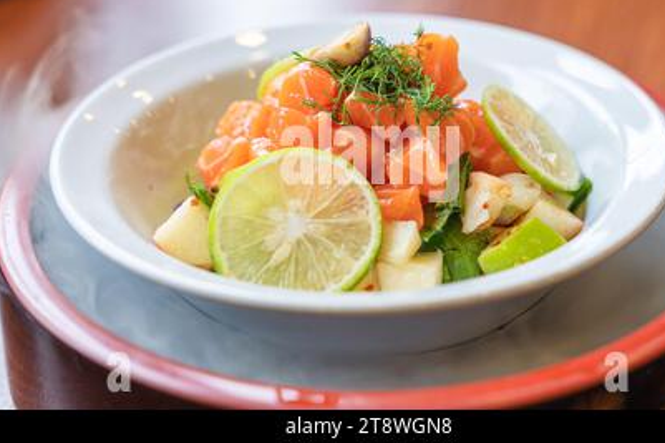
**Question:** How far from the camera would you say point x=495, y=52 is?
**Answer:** 48.9 cm

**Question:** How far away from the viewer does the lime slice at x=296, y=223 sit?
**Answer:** 39.5 cm

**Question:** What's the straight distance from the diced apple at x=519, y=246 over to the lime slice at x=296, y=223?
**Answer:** 6.2 cm

